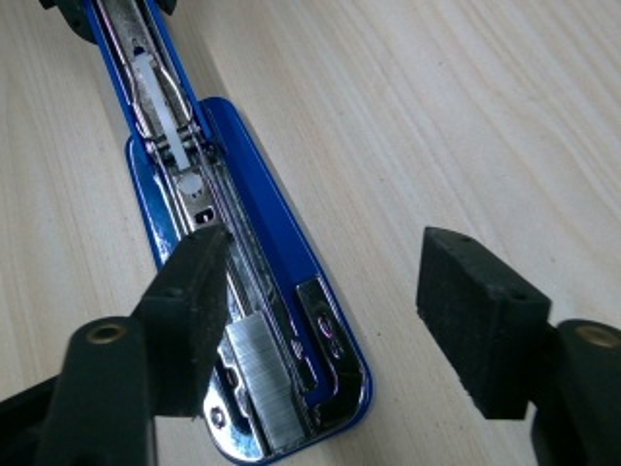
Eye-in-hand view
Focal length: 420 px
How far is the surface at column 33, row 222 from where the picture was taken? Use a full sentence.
The camera is separated from the surface at column 33, row 222 by 0.169 metres.
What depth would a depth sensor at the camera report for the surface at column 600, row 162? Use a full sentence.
In camera coordinates, the surface at column 600, row 162 has a depth of 0.165 metres.
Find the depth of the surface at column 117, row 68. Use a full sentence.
Judging by eye, the surface at column 117, row 68 is 0.147 metres from the camera.
